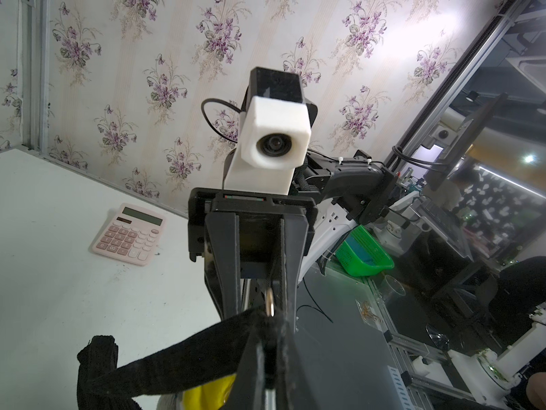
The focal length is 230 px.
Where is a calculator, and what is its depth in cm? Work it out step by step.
Location: (128, 238)
Edge pixels: (119, 260), (139, 206)
Span in the image = sqrt((139 - 119)^2 + (260 - 206)^2) = 58 px
Real span ≈ 15.0 cm
Depth = focal length * real span / span in the image = 230 * 15.0 / 58 = 59.5 cm
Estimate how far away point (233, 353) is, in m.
0.10
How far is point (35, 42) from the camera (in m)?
0.58
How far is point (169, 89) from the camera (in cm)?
66.7
